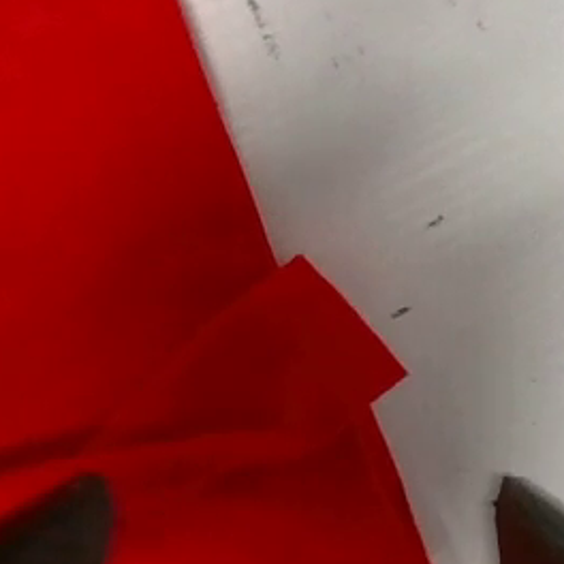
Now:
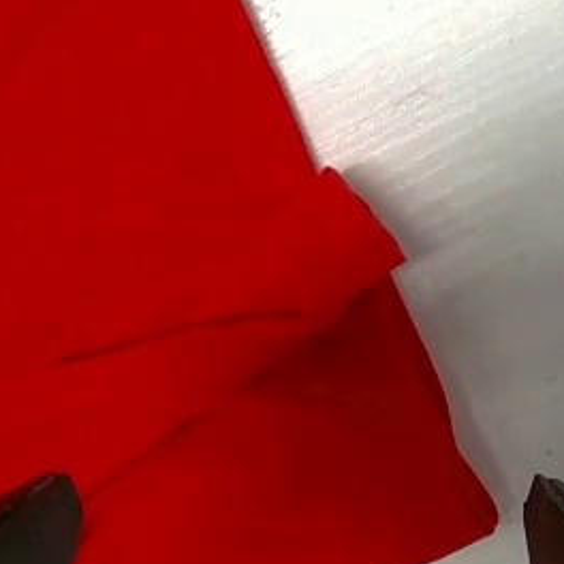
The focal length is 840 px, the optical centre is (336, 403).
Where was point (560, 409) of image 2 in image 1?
out of view
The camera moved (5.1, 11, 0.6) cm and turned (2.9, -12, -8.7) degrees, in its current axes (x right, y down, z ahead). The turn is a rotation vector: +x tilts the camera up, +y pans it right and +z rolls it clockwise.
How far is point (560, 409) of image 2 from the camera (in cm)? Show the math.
Same point in image 1: out of view, so can't triangulate
Depth ≈ 22.9 cm
